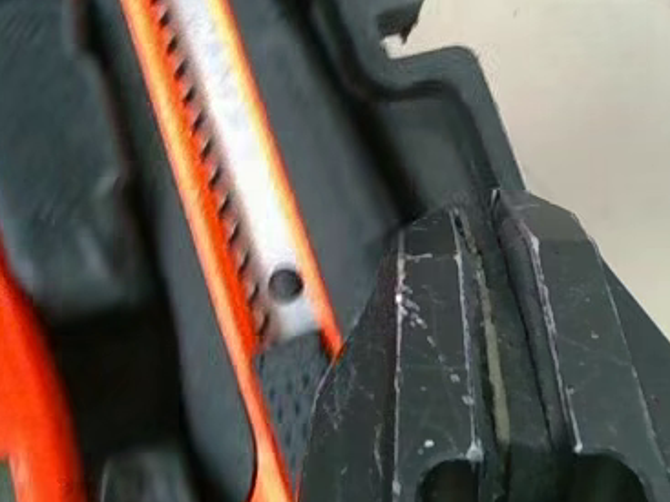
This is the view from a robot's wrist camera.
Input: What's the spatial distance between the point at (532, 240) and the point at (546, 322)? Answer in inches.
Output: 0.6
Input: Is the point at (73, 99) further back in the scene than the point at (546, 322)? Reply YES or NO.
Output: YES.
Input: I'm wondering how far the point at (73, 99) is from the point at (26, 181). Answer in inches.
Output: 0.5
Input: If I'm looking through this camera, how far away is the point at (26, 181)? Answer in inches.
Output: 4.2
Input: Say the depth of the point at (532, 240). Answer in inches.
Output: 3.1
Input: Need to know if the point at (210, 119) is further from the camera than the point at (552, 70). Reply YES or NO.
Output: NO.
